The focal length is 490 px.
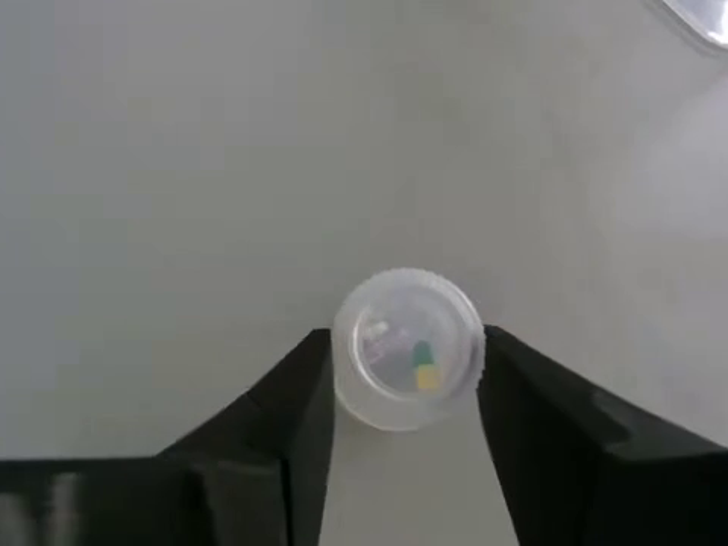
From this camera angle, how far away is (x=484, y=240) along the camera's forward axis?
0.164 m

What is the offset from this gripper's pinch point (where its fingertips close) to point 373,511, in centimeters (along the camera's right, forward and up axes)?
(-0.8, 2.8, -4.9)

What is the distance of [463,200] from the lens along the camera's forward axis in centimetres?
16.7

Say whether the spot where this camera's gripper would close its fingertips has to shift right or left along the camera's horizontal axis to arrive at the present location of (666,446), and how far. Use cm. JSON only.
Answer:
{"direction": "right", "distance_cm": 2.5}

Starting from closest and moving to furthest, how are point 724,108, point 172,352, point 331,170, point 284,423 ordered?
1. point 284,423
2. point 172,352
3. point 331,170
4. point 724,108

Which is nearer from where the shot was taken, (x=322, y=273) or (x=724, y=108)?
(x=322, y=273)

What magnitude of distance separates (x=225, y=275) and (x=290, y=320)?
24mm

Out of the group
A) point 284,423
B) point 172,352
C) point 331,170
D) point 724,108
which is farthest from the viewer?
point 724,108

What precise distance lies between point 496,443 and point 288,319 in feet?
0.250

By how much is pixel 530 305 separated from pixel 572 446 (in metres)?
0.098

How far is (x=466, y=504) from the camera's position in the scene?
14.1 centimetres

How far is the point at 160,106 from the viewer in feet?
0.534

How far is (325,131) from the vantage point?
167mm

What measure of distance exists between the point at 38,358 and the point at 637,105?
8.67 inches

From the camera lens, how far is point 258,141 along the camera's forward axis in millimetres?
163

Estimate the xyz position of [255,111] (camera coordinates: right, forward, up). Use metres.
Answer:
(-0.037, 0.166, 0.055)

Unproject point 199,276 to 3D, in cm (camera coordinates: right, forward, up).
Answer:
(-5.0, 14.9, -0.1)

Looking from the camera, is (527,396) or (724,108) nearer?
(527,396)

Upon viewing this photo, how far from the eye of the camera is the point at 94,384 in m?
0.138

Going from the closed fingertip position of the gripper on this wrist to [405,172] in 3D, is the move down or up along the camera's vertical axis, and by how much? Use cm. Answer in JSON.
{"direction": "up", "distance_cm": 5.2}

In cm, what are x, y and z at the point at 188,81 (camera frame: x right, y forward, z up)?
(-5.9, 16.6, 6.5)

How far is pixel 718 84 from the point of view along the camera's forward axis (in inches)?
7.62

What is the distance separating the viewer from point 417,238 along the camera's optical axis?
16.1cm

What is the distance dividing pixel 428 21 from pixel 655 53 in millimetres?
93

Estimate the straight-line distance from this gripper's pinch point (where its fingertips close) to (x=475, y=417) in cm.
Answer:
5.1

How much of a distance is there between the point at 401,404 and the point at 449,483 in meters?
0.056

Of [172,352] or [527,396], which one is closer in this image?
[527,396]
